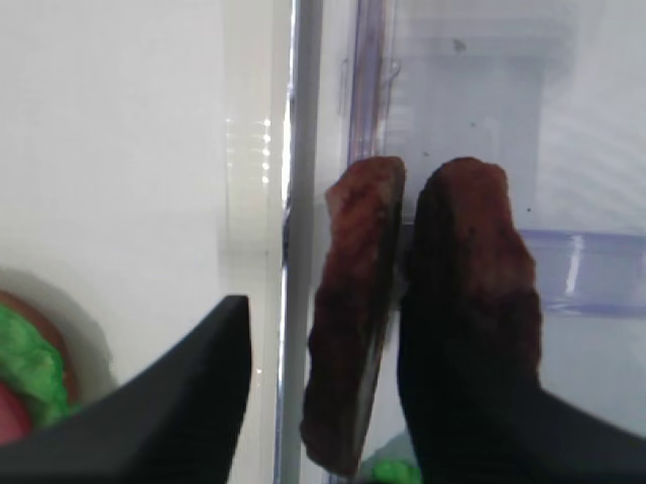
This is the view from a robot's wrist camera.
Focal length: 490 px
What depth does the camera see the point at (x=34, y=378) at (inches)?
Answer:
roughly 7.2 inches
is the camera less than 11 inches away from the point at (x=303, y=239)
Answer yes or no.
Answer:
yes
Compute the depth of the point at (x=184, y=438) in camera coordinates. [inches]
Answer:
roughly 2.7 inches
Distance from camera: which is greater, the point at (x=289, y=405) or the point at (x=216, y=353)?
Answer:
the point at (x=289, y=405)
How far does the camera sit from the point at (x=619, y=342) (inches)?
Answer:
roughly 8.1 inches
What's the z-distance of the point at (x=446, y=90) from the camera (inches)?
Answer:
roughly 7.3 inches
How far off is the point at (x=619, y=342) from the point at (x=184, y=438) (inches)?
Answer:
roughly 7.8 inches
